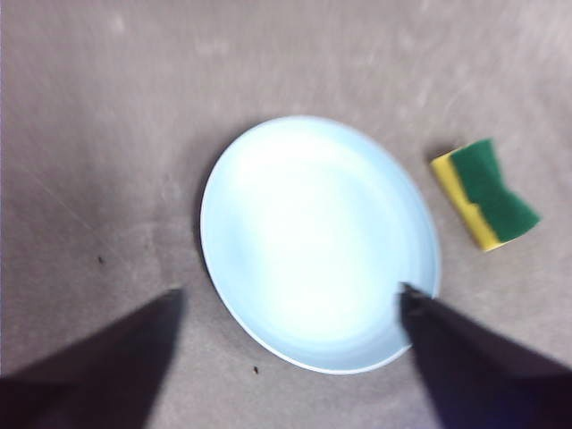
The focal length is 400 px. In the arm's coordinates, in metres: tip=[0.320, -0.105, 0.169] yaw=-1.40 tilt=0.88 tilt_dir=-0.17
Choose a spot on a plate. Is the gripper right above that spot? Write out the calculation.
Plate: at (316, 241)
Going straight down, the gripper lands at: (202, 357)
Offset right in the picture ≈ 0.083 m
Offset up in the picture ≈ 0.090 m
Picture right, in the arm's axes = (cos(yaw), sin(yaw)) = (cos(-1.40), sin(-1.40)) = (0.170, -0.985)
Picture up, in the arm's axes = (-sin(yaw), cos(yaw)) = (0.985, 0.170)
Move = offset right * picture right + offset up * picture up = 0.083 * (0.170, -0.985) + 0.090 * (0.985, 0.170) = (0.103, -0.066) m
New position = tip + move = (0.320, -0.105) + (0.103, -0.066) = (0.423, -0.171) m
Length of the move = sqrt(0.103^2 + (-0.066)^2) = 0.122 m
Lined up (within 0.02 m)? 0.122 >= 0.02, so no
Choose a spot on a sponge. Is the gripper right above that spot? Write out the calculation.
Sponge: at (488, 192)
Going straight down, the gripper lands at: (202, 357)
Offset right in the picture ≈ 0.260 m
Offset up in the picture ≈ 0.160 m
Picture right, in the arm's axes = (cos(yaw), sin(yaw)) = (cos(-1.40), sin(-1.40)) = (0.170, -0.985)
Picture up, in the arm's axes = (-sin(yaw), cos(yaw)) = (0.985, 0.170)
Move = offset right * picture right + offset up * picture up = 0.260 * (0.170, -0.985) + 0.160 * (0.985, 0.170) = (0.202, -0.229) m
New position = tip + move = (0.320, -0.105) + (0.202, -0.229) = (0.522, -0.334) m
Length of the move = sqrt(0.202^2 + (-0.229)^2) = 0.305 m
Lined up (within 0.02 m)? 0.305 >= 0.02, so no
